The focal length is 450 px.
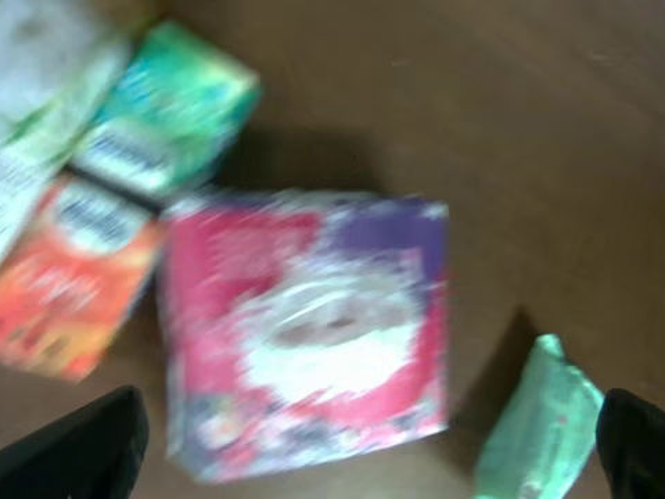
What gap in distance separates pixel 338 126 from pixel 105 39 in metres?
0.126

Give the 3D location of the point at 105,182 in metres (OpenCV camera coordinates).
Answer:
(-0.101, -0.030, 0.210)

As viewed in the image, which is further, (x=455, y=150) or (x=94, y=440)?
(x=455, y=150)

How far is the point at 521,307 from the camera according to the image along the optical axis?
1.037 feet

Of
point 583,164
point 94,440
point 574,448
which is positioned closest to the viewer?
point 94,440

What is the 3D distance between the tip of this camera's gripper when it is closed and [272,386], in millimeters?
108

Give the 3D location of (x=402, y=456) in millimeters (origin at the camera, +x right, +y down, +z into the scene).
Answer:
(45, 131, 281)

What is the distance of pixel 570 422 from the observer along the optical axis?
0.267 metres

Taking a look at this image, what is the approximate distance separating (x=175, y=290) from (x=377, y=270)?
0.293 ft

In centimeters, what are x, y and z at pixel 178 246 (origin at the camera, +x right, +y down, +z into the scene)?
(-6.0, -0.1, 18.3)

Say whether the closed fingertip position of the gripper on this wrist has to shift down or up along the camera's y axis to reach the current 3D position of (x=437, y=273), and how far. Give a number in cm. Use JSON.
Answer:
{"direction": "up", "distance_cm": 2.2}

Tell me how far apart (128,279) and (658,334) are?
0.411 meters

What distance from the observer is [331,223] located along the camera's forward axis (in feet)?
0.669

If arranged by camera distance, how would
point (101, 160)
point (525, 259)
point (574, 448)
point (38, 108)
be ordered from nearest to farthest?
point (38, 108), point (101, 160), point (574, 448), point (525, 259)

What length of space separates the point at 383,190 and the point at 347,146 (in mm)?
35

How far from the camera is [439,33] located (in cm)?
29.8

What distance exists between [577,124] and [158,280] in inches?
12.64

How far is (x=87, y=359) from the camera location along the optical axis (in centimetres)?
20.5

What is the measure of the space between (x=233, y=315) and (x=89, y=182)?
9.0 centimetres

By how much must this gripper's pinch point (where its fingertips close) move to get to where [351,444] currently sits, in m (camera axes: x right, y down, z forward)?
(0.002, 0.058, 0.118)

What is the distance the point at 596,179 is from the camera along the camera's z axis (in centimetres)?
34.5

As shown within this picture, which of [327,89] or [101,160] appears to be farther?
[327,89]

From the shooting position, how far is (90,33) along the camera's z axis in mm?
192

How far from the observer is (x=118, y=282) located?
20.8 centimetres

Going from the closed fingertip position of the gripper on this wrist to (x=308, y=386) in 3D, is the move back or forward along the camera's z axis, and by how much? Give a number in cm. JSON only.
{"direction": "forward", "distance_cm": 10.7}

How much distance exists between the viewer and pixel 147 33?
21.1cm

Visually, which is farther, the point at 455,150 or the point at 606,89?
the point at 606,89
